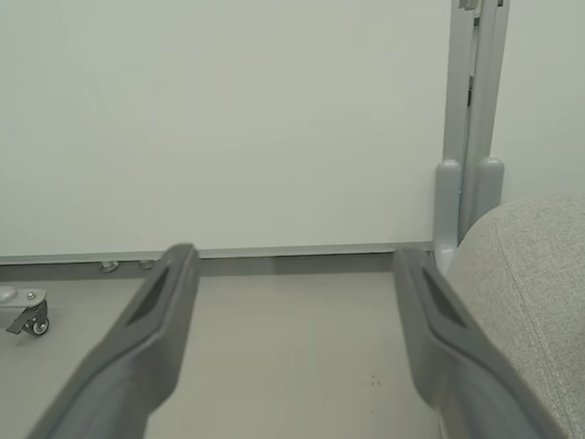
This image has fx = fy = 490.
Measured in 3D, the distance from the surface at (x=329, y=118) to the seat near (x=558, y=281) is 47 cm.
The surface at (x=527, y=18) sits 68 cm from the camera.
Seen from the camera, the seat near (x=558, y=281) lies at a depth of 38 cm.
